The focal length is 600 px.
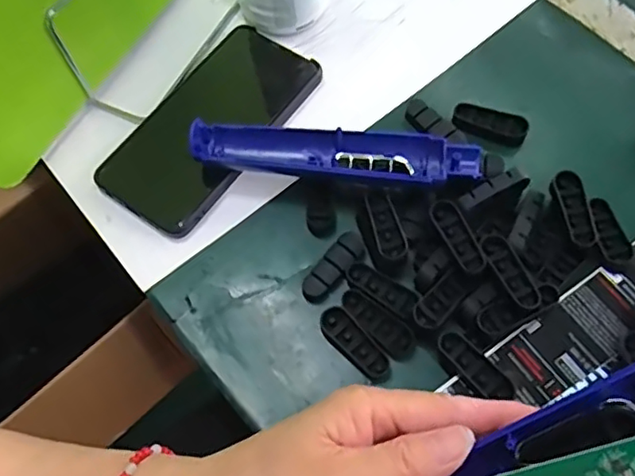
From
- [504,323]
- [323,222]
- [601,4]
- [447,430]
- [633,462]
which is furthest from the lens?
[601,4]

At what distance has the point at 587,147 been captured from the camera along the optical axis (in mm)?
393

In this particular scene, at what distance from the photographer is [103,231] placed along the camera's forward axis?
0.383 m

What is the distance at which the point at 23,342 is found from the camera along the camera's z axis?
1.083 m

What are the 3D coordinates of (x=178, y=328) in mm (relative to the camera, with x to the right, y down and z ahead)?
(-82, 54, 352)

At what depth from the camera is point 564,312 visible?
33.7cm

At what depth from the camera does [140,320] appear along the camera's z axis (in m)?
0.855

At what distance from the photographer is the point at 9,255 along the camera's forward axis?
981mm

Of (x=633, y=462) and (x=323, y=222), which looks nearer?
(x=633, y=462)

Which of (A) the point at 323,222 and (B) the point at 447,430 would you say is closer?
(B) the point at 447,430

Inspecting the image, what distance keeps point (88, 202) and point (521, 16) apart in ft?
1.082

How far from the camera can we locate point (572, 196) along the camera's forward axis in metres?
0.355

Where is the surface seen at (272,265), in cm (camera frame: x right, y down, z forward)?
(-2.8, 1.7, 36.9)

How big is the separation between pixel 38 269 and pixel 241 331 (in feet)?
2.678

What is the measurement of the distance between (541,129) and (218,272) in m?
0.235

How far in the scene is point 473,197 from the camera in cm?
34.9

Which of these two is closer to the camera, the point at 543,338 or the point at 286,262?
the point at 543,338

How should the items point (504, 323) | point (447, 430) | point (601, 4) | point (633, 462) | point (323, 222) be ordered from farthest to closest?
point (601, 4)
point (323, 222)
point (504, 323)
point (447, 430)
point (633, 462)

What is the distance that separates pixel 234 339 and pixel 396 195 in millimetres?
131

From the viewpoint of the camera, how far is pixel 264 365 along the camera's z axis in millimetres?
342

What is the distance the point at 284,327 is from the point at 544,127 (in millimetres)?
221

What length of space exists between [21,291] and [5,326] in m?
0.073

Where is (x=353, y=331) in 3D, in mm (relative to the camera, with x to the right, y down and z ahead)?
(20, 53, 339)
